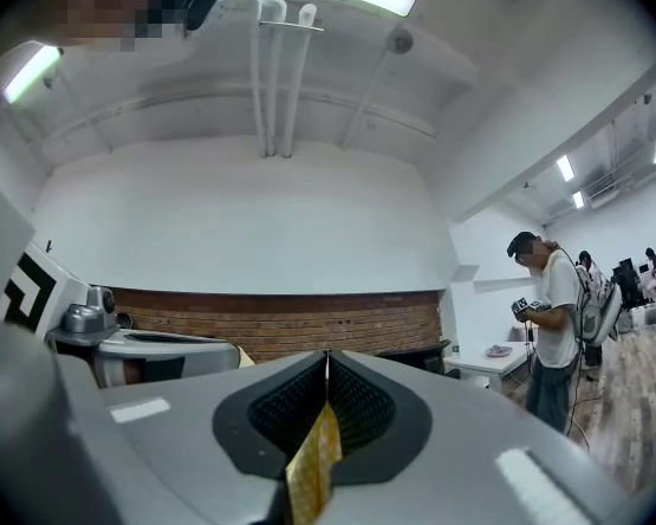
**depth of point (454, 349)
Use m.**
Around 1.300 m

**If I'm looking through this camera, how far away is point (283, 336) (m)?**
Around 1.299 m

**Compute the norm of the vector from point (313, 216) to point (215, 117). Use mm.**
Around 1460 mm

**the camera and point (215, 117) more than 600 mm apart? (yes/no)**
Yes

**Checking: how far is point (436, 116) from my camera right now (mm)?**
Around 1546 mm

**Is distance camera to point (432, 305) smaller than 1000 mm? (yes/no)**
No

